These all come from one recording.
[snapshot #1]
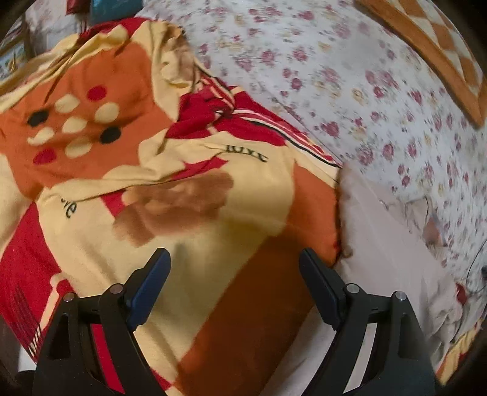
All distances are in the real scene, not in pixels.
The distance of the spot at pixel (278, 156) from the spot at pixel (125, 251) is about 0.199 m.
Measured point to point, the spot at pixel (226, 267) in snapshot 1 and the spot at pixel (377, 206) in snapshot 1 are 0.227 m apart.
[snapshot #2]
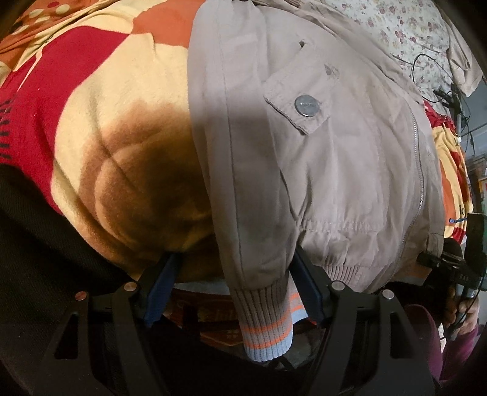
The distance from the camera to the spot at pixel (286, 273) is 0.092 m.
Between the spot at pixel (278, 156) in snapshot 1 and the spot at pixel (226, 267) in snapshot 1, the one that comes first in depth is the spot at pixel (226, 267) in snapshot 1.
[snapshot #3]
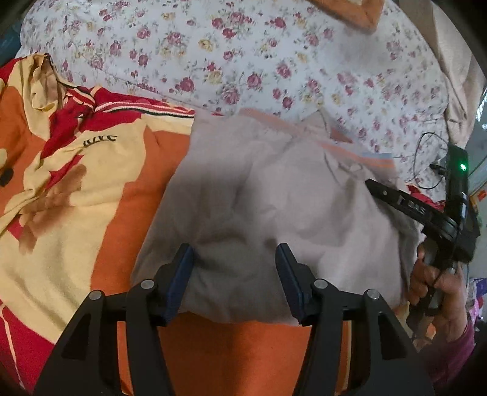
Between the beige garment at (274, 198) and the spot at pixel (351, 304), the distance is 0.102 m.
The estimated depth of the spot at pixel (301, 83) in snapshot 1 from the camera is 0.248 m.
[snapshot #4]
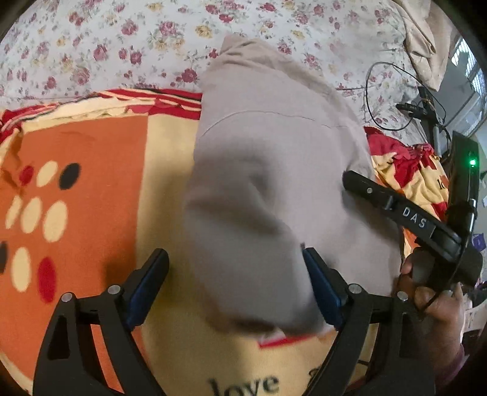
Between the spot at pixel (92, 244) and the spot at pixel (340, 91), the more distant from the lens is the spot at pixel (340, 91).
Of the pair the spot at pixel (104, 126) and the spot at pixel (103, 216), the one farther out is the spot at pixel (104, 126).
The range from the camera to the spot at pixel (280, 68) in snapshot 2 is 0.110 m.
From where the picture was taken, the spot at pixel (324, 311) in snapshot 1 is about 0.070 m away.
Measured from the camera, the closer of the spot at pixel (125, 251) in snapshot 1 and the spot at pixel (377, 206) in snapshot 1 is the spot at pixel (125, 251) in snapshot 1.
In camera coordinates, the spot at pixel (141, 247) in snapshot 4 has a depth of 0.117 m.
